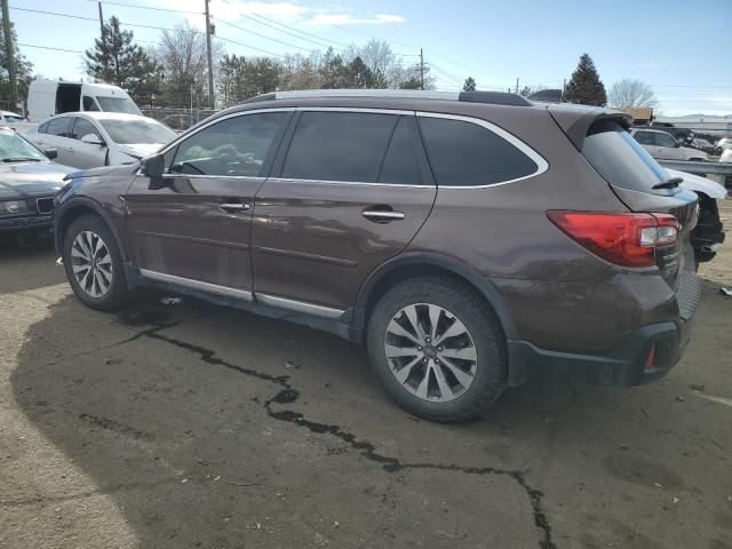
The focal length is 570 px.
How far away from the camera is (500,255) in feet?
9.61

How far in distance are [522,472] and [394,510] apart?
29.0 inches

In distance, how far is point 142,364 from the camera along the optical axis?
4.00 m

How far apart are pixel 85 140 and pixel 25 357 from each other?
676cm

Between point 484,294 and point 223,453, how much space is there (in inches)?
62.7

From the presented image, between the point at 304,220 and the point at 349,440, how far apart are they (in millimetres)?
1358

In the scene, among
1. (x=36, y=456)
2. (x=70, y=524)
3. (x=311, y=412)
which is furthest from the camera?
(x=311, y=412)

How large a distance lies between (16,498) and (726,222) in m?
12.5

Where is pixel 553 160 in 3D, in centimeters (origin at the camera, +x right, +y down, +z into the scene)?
(96, -58, 292)

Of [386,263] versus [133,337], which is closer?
[386,263]

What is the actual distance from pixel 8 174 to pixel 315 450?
617 centimetres

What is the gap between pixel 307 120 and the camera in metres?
3.79

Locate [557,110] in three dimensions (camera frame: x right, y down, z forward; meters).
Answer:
(1.03, -0.88, 3.06)

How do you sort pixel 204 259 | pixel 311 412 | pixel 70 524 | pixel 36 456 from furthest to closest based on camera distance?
pixel 204 259, pixel 311 412, pixel 36 456, pixel 70 524

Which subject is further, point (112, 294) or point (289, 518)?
point (112, 294)

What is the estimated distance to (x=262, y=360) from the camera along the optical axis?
4129 mm

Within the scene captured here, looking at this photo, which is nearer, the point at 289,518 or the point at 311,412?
the point at 289,518

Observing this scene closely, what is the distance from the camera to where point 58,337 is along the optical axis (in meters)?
4.45

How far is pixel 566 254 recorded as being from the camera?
2.78m

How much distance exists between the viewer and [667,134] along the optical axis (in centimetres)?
2233

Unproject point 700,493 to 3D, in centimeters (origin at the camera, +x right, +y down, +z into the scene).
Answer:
(162, 106, 276)

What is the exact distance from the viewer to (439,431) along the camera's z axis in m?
3.22

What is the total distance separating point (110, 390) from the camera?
3.61m
